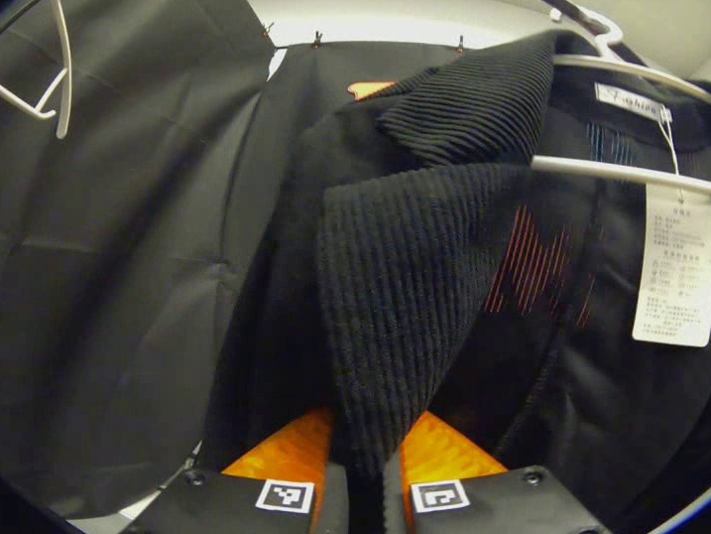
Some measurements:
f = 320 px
[INFO] dist the spot at 153,330 to the black ribbed jacket at 416,288 (centimetres): 81.4
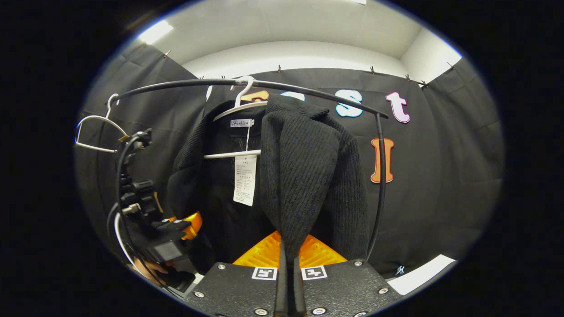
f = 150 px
[INFO] dist the white paper tag at 244,180 to the spot at 322,168 (centimetres): 16.6
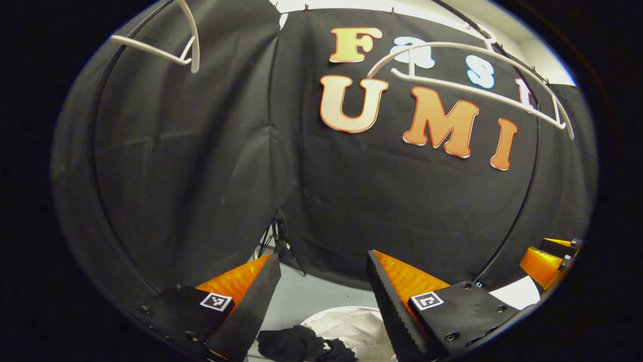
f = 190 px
[INFO] dist the spot at 379,144 to the spot at 215,131 (centimetres): 70.9
